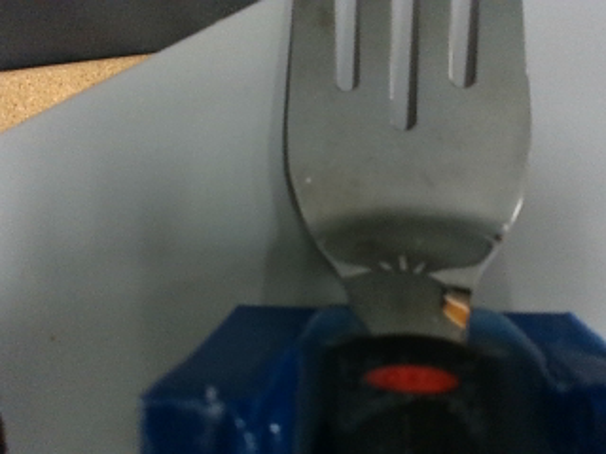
<question>0.04 m — is the fork @ (x=404, y=142) closer than that to the camera?
A) No B) Yes</question>
<answer>A) No</answer>
<question>How far from the camera would you say the surface at (x=218, y=95) is?
A) 0.11 m B) 0.06 m C) 0.20 m</question>
<answer>A) 0.11 m</answer>
<question>distance from camera to the surface at (x=95, y=394)?
A) 0.05 m B) 0.35 m C) 0.10 m D) 0.19 m</question>
<answer>C) 0.10 m</answer>
<question>Looking at this photo, what's the depth of the surface at (x=285, y=67)?
A) 0.01 m B) 0.02 m C) 0.11 m D) 0.05 m</question>
<answer>C) 0.11 m</answer>
